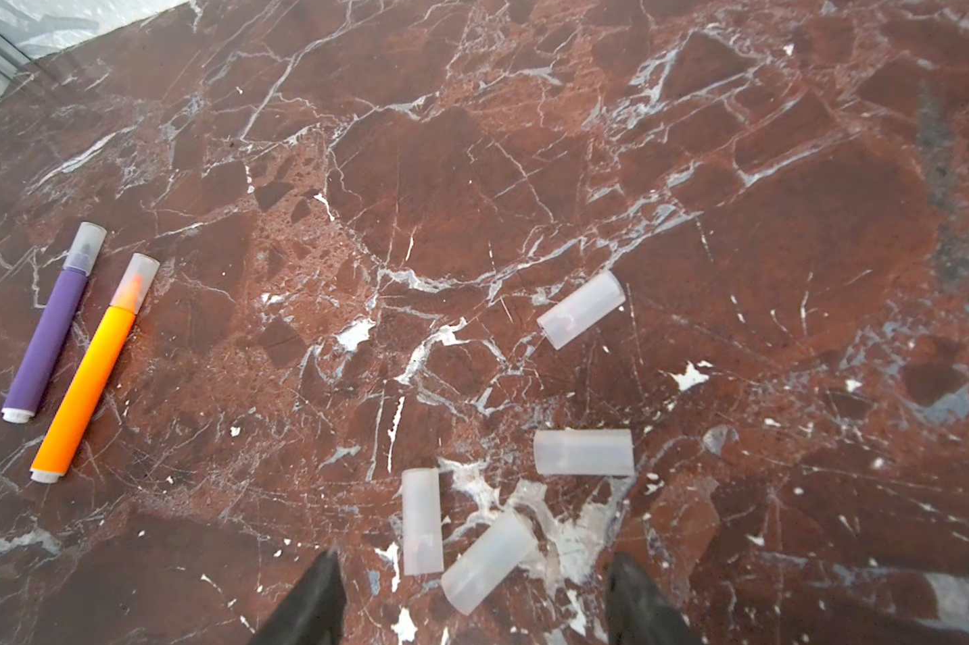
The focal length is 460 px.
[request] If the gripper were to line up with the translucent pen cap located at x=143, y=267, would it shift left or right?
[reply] left
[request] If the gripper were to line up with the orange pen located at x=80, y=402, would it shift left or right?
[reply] left
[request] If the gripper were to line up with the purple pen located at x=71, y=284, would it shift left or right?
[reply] left
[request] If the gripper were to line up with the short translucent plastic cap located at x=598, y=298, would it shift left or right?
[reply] right
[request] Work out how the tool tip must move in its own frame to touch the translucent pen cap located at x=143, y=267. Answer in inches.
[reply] left: 8.6, down: 0.9, forward: 8.6
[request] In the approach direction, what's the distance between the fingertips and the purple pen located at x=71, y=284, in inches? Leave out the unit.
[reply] 9.0
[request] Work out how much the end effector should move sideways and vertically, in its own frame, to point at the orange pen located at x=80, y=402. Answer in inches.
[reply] left: 9.1, down: 3.0
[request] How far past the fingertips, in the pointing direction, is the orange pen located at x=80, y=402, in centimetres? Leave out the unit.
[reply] 15.2
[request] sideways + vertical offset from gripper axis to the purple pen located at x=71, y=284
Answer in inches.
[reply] left: 11.1, down: 1.5
